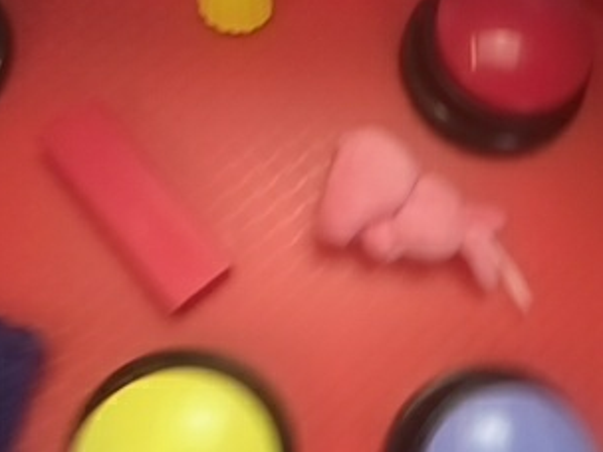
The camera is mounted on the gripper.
dist the surface at (457,149) to the surface at (292,115) (centimetres): 7
the surface at (94,385)–the surface at (598,68) distance (centimetres): 27
3D dist the surface at (598,294) to the surface at (504,179) (centimetres): 7
viewer distance to the surface at (292,115) (centimetres): 29
lens-to-surface at (457,149) distance (centimetres): 29
